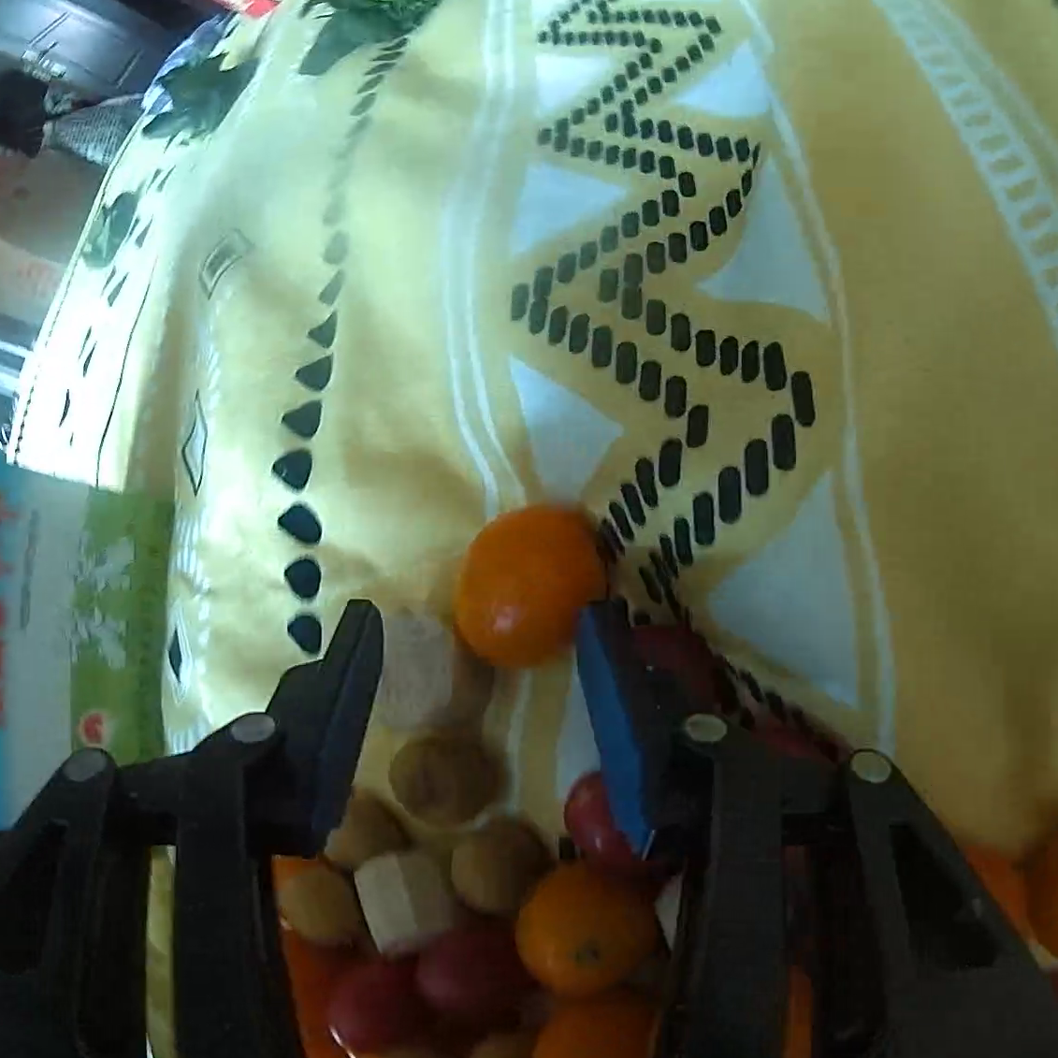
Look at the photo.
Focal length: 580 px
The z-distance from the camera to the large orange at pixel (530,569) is 121 mm.
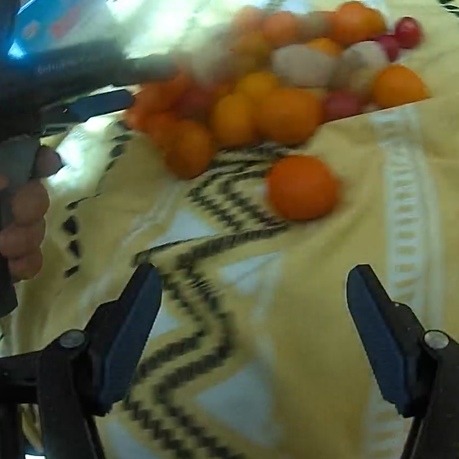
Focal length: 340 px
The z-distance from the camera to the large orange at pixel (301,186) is 170 mm.
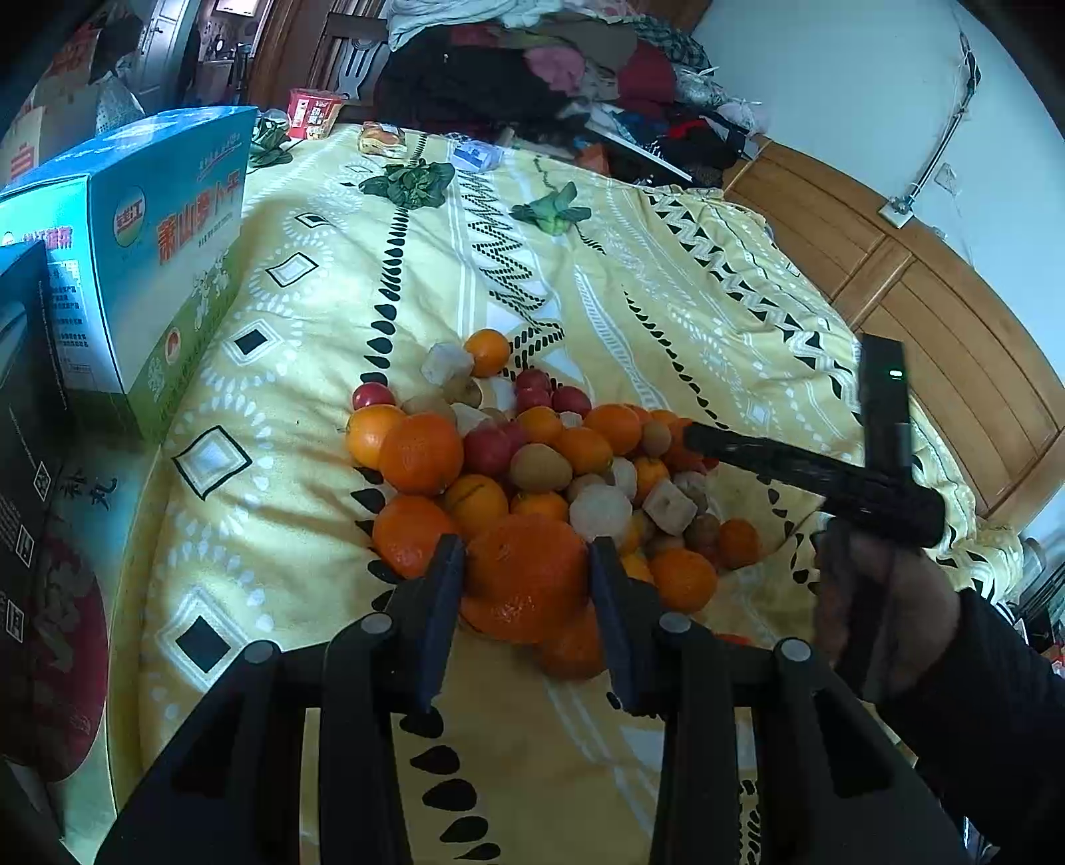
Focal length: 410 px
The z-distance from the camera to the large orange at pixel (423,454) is 181 mm.
